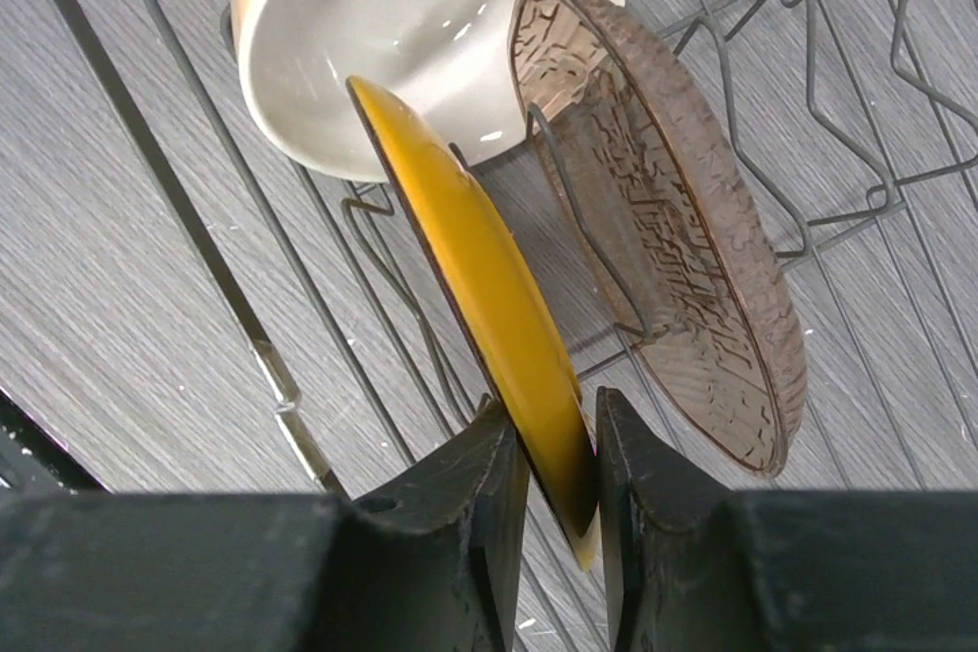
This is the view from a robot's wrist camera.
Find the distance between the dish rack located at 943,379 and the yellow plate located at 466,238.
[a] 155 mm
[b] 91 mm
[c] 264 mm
[c]
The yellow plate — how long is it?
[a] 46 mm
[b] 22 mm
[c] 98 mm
[c]
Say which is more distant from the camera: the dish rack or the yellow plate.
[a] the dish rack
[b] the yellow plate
[a]
